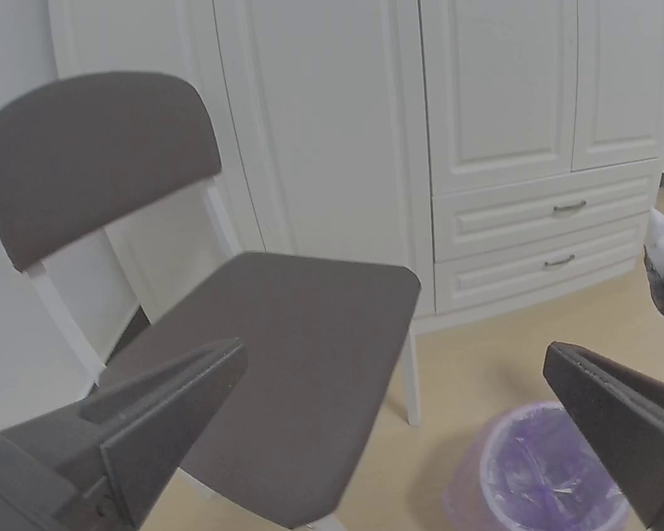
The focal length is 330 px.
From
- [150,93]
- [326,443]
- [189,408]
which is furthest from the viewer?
[150,93]

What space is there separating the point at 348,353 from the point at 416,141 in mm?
464

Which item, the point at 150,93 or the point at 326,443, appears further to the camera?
the point at 150,93

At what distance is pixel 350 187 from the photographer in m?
0.69

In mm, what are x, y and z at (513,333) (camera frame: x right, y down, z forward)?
(515, 220, 870)

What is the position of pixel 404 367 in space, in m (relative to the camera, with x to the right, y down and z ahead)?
(0.131, 0.196, 0.612)

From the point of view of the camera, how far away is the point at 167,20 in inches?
19.41

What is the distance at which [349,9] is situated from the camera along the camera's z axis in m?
0.49

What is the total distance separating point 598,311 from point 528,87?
73.3cm

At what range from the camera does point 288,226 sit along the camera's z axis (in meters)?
0.74

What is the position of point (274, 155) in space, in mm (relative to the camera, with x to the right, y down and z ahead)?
(-124, -222, 652)

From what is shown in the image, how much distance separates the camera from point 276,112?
601 millimetres

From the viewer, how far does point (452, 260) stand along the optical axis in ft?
2.65

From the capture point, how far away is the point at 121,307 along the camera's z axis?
1.06 m

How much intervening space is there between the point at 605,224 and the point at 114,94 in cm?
121.0

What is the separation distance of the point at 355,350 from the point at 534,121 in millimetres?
641

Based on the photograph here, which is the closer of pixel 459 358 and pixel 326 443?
pixel 326 443

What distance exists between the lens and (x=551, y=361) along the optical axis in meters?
0.08

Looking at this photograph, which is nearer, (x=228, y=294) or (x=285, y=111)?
(x=228, y=294)

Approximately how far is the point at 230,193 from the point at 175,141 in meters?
0.21

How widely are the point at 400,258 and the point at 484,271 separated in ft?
0.82

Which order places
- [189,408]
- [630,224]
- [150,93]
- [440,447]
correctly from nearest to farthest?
[189,408]
[150,93]
[440,447]
[630,224]

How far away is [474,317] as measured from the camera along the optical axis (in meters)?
0.94
